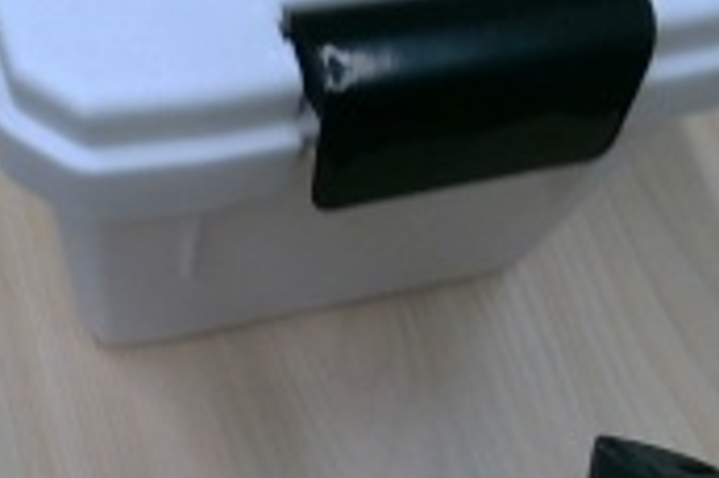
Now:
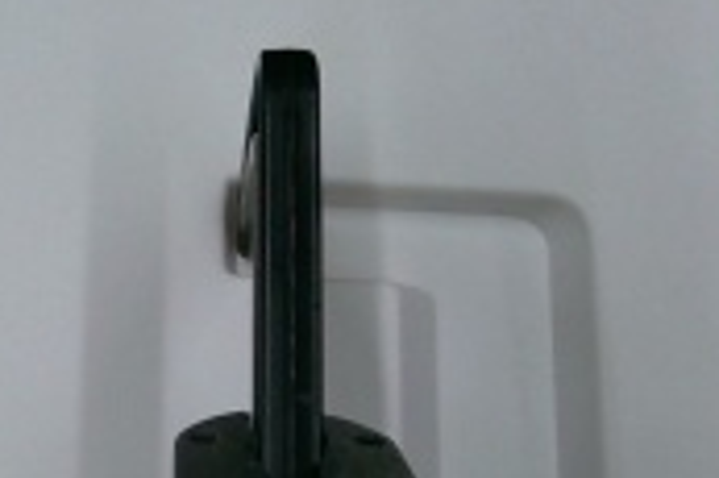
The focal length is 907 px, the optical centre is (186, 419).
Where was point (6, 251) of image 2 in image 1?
out of view
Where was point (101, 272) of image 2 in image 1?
out of view
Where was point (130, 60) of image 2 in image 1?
out of view
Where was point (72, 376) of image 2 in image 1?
out of view
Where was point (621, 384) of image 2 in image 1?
out of view
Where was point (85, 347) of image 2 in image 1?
out of view
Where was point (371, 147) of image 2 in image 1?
out of view
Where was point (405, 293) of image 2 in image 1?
out of view
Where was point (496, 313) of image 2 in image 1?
out of view
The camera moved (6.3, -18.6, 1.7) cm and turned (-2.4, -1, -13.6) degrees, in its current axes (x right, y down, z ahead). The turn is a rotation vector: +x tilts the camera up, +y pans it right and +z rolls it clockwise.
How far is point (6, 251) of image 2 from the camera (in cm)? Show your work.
In image 1: out of view, so can't triangulate
Estimated depth ≈ 13.0 cm
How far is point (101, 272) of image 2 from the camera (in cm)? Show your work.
In image 1: out of view, so can't triangulate
Estimated depth ≈ 13.0 cm
